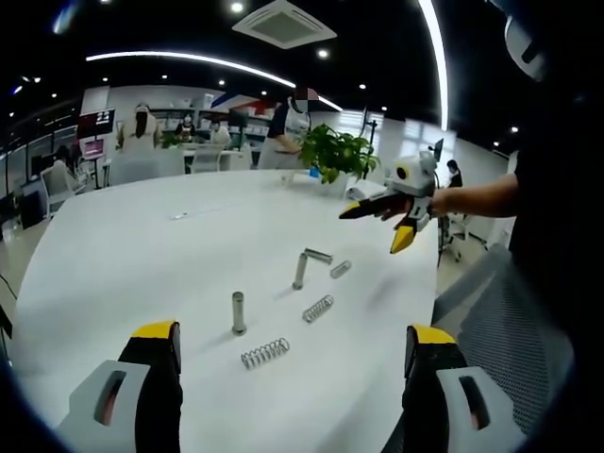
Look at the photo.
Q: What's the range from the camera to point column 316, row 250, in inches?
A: 16.1
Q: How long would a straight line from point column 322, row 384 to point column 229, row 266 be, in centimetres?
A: 22.8
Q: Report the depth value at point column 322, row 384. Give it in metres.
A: 0.155
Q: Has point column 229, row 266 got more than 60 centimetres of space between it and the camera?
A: no
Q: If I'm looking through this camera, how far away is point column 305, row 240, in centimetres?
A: 44.5
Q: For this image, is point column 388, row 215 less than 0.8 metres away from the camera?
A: yes
